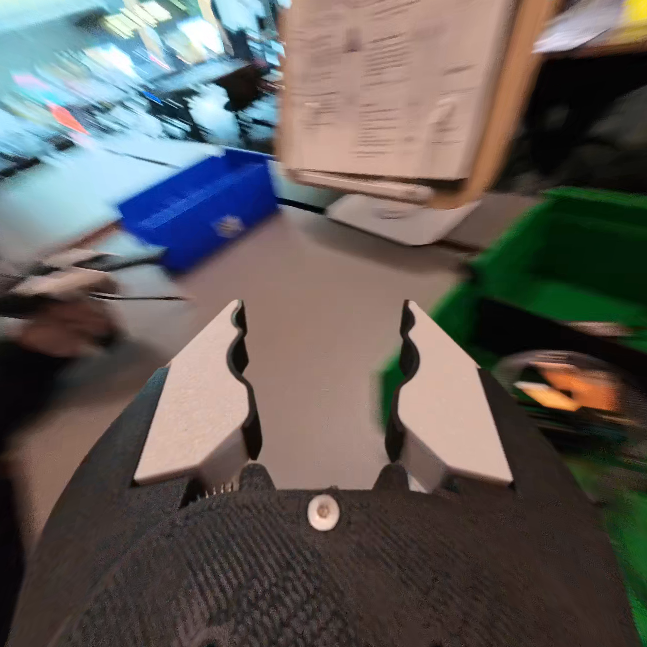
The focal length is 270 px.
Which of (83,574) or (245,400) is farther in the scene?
(245,400)

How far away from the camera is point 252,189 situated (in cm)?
53.2

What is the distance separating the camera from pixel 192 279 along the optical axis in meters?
0.500

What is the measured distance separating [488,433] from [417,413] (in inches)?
0.67

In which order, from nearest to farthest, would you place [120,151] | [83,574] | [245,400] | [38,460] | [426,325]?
[83,574]
[245,400]
[426,325]
[38,460]
[120,151]

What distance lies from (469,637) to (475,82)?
390 millimetres

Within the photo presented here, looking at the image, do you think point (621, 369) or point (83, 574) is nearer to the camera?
point (83, 574)

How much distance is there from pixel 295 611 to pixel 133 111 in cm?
597.1

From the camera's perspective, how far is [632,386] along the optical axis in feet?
0.642

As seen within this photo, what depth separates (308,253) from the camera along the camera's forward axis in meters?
0.473

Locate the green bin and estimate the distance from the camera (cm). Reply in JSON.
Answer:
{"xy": [560, 266], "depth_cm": 30.8}

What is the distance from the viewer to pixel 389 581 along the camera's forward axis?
4.2 cm

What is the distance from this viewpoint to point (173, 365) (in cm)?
8.8

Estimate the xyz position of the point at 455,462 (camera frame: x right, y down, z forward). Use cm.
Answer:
(3.0, 3.1, 6.2)

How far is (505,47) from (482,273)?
8.43 inches

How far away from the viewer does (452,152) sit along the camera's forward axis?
299mm

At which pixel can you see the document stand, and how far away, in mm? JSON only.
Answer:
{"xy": [395, 105], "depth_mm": 322}

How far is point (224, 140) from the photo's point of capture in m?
3.879

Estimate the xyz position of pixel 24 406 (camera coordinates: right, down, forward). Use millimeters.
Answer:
(-396, 110, 359)

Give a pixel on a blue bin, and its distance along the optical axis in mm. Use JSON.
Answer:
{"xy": [199, 210], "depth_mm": 480}
